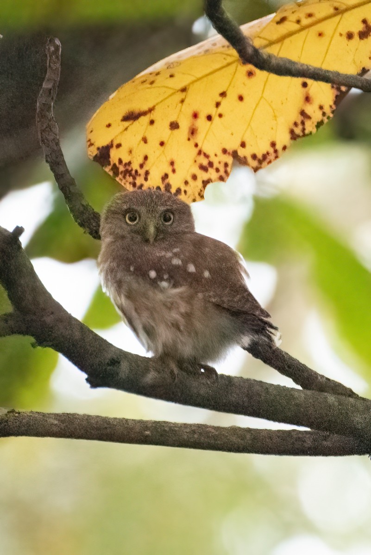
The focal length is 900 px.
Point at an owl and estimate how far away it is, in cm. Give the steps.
Pixel: (176, 282)
Opposite edges: (109, 200), (229, 347)
Apparent size = √((229 − 109)² + (347 − 200)²) = 190 px
Actual size ≈ 10.7 cm
Distance from the camera = focal length × actual size / apparent size = 900 × 10.7 / 190 = 50.7 cm
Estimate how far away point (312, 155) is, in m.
0.581
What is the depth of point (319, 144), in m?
0.575
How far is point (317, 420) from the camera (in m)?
0.442
